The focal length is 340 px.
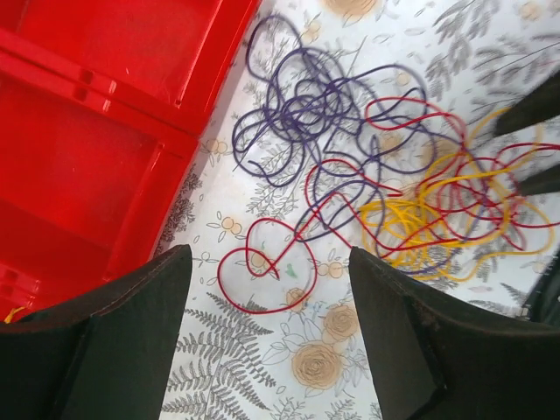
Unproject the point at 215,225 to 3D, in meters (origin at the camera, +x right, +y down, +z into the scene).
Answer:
(-0.045, 0.009, 0.268)

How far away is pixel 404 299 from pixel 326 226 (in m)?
0.177

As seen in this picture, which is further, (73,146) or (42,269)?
(73,146)

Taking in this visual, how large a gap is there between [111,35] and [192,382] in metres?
0.280

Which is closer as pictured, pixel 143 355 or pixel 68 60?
pixel 143 355

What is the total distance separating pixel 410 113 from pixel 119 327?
0.798ft

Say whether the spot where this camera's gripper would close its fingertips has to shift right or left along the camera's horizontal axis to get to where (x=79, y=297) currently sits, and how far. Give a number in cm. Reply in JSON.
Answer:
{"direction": "left", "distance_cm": 4.9}

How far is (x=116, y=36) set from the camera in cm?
25.5

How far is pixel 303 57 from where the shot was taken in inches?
9.96

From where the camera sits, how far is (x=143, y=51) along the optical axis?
255 mm

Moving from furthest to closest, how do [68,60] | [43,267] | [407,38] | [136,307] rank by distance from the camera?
[407,38]
[43,267]
[68,60]
[136,307]

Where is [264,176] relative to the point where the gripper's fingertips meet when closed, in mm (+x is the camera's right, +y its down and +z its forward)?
(-5, -46, 111)

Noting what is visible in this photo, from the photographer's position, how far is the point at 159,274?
109 millimetres

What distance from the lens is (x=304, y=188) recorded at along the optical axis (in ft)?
0.858

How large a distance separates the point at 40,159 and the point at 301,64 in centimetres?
21.5

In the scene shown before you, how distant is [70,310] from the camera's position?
0.254 ft

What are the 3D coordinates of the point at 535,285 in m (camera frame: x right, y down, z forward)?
(0.203, 0.056, 0.262)

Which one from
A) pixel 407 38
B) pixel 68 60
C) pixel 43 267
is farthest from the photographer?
pixel 407 38

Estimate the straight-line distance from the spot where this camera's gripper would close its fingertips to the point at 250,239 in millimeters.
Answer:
119

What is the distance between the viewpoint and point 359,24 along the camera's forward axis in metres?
0.249

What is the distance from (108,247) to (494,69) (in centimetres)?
32.2

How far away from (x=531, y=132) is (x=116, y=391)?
0.302 m

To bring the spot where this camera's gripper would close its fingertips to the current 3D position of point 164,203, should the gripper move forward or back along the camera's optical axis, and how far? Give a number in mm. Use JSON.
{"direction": "forward", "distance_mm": 84}

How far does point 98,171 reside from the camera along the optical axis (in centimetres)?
26.5

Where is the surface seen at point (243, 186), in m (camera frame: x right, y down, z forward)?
(-0.023, -0.020, 0.264)

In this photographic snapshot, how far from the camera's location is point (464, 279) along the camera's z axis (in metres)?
0.263

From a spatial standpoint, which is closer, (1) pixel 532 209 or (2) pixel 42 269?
(2) pixel 42 269
